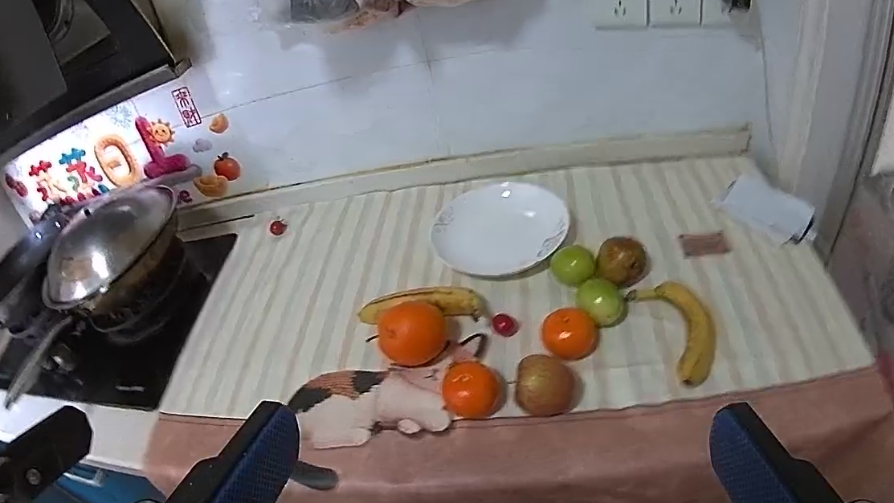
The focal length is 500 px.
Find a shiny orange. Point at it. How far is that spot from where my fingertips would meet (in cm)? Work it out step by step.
Where the fingertips would meet: at (508, 402), depth ≈ 12.9 cm
Shiny orange: at (410, 329), depth ≈ 57.6 cm
Ahead = object depth - fingertip depth = 57.6 - 12.9 = 44.7 cm
Right of the fingertips ≈ -11.0 cm
Down from the fingertips ≈ 3.8 cm
Straight-line distance = √(ahead² + right² + down²) = √(44.7² + (-11.0)² + 3.8²) = 46.2 cm
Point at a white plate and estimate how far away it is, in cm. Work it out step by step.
Position in the image: (495, 231)
Edges: (436, 250), (566, 207)
Span in the image = √((566 - 436)² + (250 - 207)²) = 137 px
Real span ≈ 20.9 cm
Distance = focal length · real span / span in the image = 500 · 20.9 / 137 = 76.3 cm
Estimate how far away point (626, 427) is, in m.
0.52
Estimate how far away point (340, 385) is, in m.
0.61
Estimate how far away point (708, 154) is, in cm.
86.2
